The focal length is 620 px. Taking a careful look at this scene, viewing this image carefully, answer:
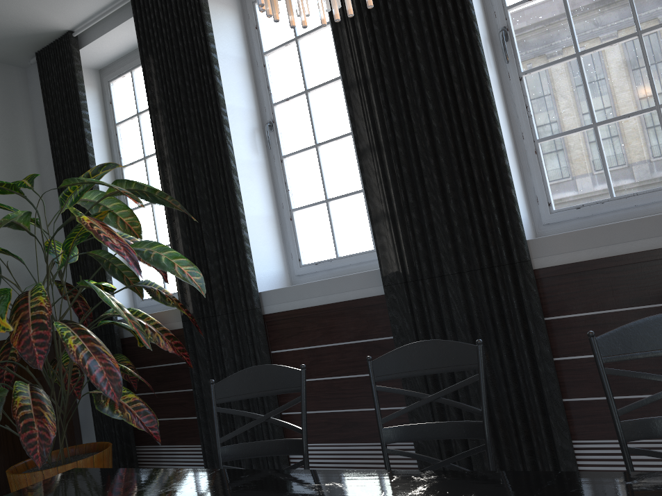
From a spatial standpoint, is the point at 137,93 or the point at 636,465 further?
the point at 137,93

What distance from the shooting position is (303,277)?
3.81m

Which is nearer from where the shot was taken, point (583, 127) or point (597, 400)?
point (597, 400)

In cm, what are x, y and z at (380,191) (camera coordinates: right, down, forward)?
(24, -28, 304)

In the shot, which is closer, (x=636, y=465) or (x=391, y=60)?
(x=636, y=465)

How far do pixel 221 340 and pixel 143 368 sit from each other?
890 millimetres

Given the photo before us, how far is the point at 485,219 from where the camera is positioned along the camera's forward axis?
8.92 ft

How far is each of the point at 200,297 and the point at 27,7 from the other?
222 cm

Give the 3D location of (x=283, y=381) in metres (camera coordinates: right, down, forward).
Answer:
(-0.16, 0.44, 2.04)

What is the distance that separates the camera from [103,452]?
3.38m

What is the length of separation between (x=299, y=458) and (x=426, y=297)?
4.13 ft

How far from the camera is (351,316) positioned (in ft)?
10.6

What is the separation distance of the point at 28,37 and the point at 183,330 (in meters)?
2.40

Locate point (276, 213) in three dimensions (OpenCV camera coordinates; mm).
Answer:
(-344, -221, 3893)

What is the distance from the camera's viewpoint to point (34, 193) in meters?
4.69

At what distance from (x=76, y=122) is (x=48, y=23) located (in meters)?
0.69

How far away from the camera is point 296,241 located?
3828mm

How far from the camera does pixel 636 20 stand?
8.88 ft

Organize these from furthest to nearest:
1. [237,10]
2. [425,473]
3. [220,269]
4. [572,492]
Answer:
[237,10] > [220,269] > [425,473] > [572,492]

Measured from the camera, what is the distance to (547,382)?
263 cm

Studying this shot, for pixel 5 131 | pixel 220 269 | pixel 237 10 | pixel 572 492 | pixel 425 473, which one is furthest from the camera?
pixel 5 131

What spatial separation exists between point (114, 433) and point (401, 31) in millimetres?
3230

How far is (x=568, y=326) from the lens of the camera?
2.63m
